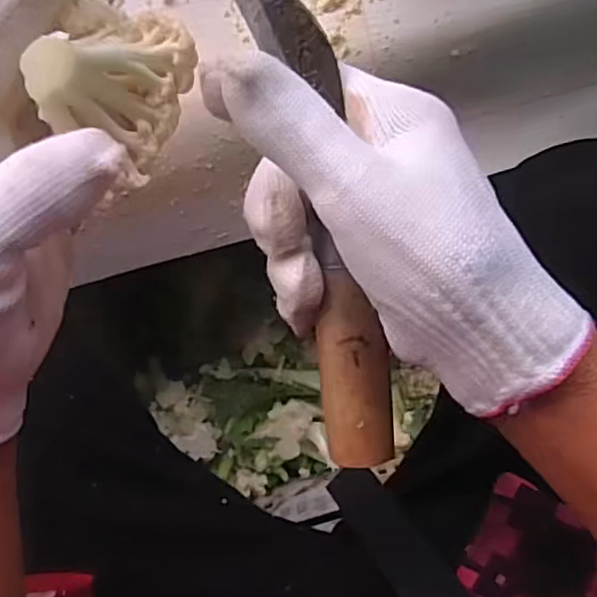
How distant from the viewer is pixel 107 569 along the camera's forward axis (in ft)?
1.141

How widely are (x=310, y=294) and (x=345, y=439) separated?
5.7 cm

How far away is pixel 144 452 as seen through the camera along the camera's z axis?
16.10 inches

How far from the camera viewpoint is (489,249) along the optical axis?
0.645 ft

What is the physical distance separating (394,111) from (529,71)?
287 mm

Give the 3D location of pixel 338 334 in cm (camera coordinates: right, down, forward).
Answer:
(1.4, 1.4, 23.4)

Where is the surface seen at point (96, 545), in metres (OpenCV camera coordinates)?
(-0.115, 0.141, 0.351)

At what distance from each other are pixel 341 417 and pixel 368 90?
117mm

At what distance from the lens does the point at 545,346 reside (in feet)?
0.660

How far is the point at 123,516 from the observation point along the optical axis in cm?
36.9

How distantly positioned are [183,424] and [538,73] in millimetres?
429

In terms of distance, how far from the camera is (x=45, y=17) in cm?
21.2

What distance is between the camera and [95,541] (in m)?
0.352

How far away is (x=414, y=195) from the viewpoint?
0.648 feet

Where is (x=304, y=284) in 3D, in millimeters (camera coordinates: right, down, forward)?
(2, -4, 226)

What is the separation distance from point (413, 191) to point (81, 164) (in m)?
0.103

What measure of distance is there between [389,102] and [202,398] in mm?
476

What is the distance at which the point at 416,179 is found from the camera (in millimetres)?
200
